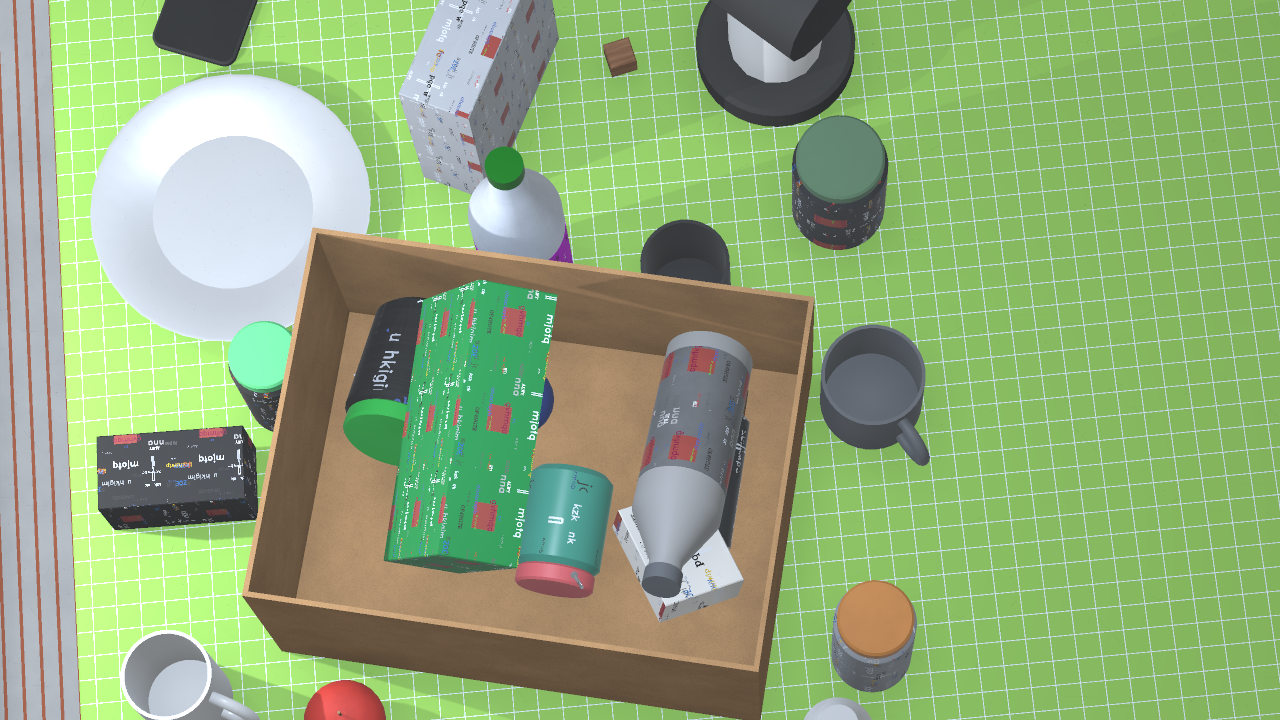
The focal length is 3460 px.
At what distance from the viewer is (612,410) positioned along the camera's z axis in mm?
2907

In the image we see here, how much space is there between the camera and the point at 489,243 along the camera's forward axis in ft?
9.027

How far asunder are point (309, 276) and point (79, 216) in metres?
0.338

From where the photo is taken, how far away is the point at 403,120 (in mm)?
2989

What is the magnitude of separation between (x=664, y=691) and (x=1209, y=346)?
1.815 feet

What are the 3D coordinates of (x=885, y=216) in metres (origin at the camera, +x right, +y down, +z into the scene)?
(0.209, -0.122, 2.948)

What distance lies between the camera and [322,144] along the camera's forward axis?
297.3cm

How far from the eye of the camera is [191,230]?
2965mm

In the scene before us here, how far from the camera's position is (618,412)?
2907 mm

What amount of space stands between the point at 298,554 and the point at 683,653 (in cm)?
32.8

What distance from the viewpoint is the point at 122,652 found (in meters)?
2.870

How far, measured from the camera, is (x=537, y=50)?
2.933m

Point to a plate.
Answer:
[223,202]

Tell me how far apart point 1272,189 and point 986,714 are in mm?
516

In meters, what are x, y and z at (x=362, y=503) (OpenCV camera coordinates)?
(-0.232, 0.120, 2.894)
